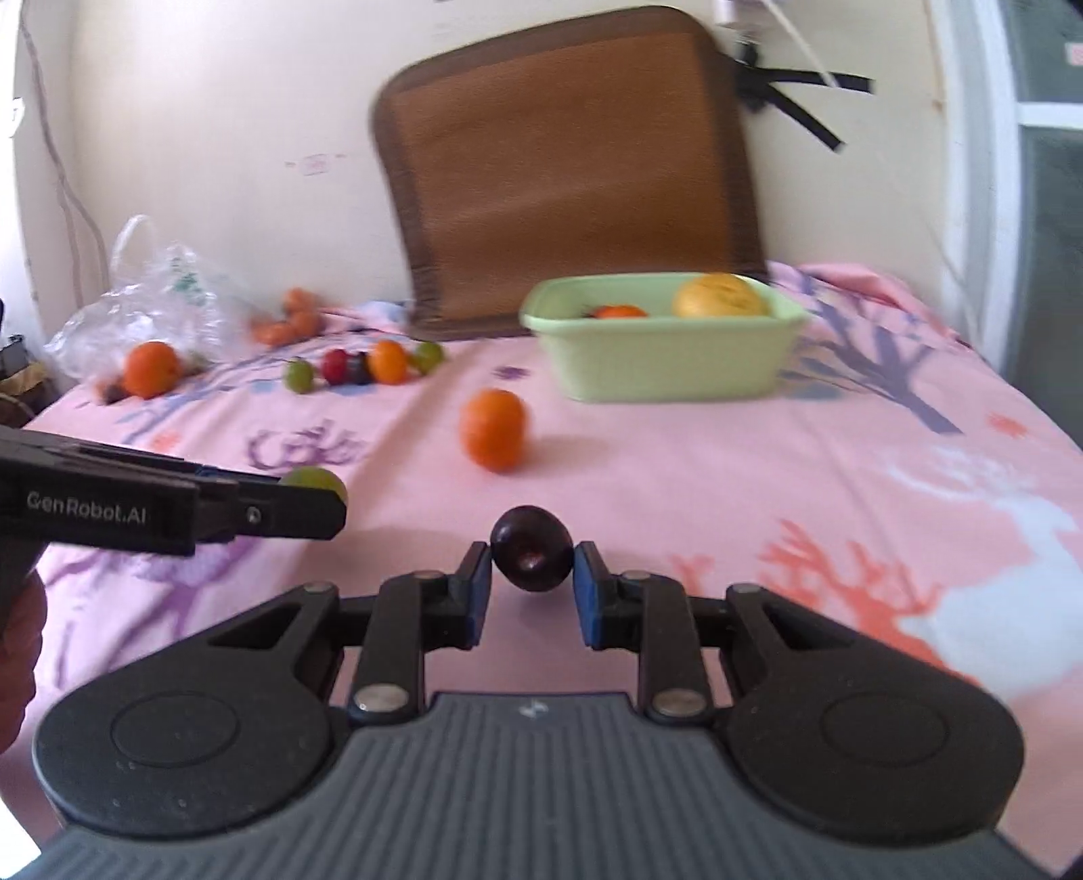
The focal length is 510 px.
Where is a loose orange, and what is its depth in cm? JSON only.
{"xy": [493, 428], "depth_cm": 22.8}
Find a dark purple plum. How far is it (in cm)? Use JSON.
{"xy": [530, 549], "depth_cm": 13.7}
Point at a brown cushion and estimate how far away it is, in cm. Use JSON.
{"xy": [576, 170], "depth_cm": 46.0}
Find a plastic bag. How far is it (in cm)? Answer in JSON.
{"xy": [146, 312], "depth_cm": 50.3}
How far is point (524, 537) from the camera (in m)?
0.137
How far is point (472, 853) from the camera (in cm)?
3.3
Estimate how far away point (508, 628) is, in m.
0.161
